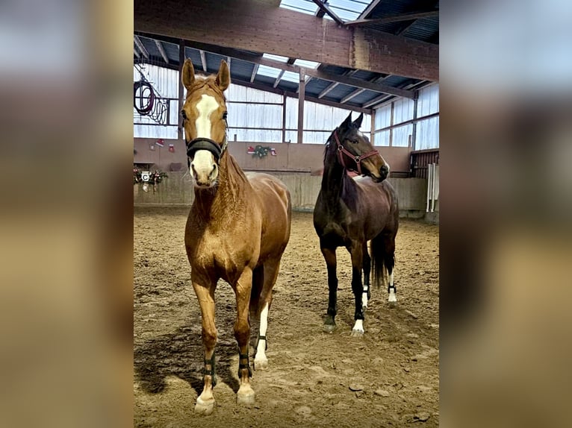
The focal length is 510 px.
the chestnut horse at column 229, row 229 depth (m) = 3.12
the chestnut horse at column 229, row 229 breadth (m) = 0.65
